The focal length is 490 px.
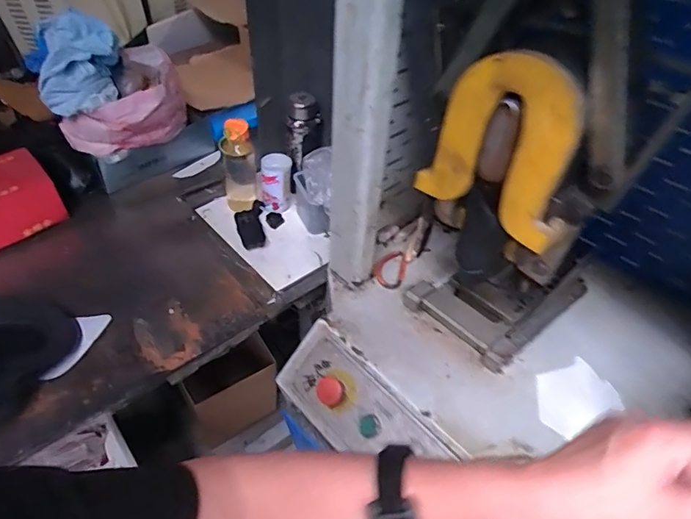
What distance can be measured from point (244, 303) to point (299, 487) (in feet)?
1.912

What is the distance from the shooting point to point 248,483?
35.1 centimetres

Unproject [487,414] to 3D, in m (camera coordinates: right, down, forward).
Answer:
(0.180, 0.198, 0.649)

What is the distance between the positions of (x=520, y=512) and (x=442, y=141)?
34.9 centimetres

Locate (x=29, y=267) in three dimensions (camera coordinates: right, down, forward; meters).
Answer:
(-0.635, 0.017, 0.940)

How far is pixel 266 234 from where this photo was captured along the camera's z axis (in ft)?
3.321

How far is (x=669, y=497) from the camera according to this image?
12.14 inches

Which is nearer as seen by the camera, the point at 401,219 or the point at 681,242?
the point at 681,242

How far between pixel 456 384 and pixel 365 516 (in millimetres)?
360

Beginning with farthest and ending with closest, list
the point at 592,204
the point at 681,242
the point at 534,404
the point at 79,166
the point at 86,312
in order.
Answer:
the point at 79,166, the point at 86,312, the point at 681,242, the point at 534,404, the point at 592,204

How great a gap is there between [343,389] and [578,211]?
37.3 cm

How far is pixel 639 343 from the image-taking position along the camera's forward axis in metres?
0.740

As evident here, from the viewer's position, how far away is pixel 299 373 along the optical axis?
0.732 metres

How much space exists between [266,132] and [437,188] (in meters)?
0.608

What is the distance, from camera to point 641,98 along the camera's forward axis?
430 mm

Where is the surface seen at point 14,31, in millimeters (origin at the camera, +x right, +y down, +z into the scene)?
(-864, -596, 1216)

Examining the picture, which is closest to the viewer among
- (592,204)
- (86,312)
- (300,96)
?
(592,204)

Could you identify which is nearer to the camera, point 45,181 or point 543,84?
point 543,84

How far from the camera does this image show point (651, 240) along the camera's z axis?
0.768 meters

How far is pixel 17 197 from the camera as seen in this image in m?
0.961

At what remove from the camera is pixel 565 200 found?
0.496 meters

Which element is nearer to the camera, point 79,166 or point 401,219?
point 401,219

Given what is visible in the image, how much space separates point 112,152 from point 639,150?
958 millimetres
